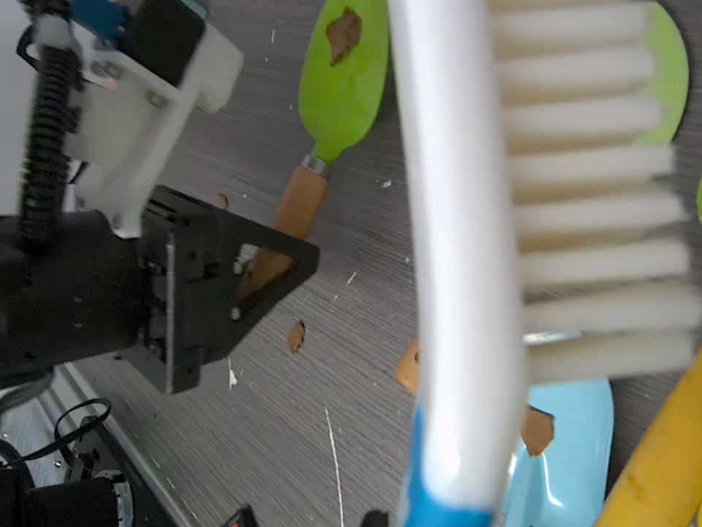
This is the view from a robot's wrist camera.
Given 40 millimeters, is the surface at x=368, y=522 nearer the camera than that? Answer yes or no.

No

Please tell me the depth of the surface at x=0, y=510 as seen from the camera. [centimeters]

About 36.4 centimeters from the camera.

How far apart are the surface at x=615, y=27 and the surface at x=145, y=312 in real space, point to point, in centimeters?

They're about 20.2 centimeters apart.

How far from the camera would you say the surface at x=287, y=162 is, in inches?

Looks like 14.1 inches.

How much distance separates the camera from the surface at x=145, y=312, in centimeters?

Depth: 21.6 centimeters.

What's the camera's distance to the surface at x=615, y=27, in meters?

Roughly 0.057 meters from the viewpoint.

